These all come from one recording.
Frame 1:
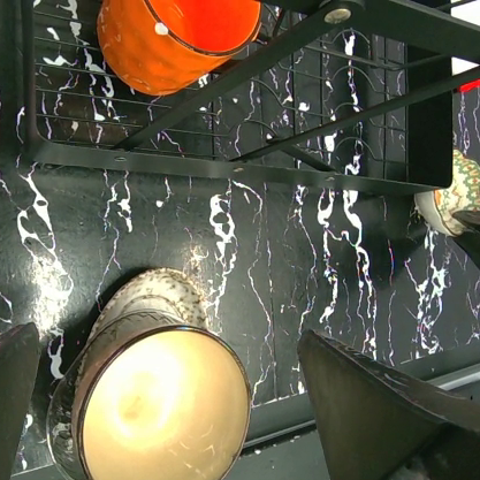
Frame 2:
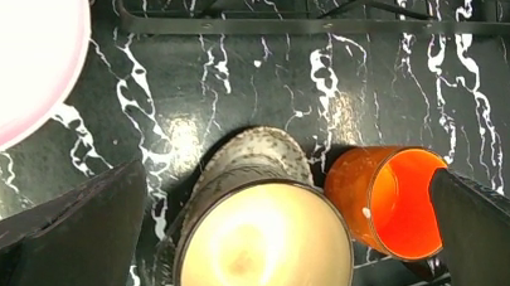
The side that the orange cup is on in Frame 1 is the left.
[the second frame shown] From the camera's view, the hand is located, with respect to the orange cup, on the left.
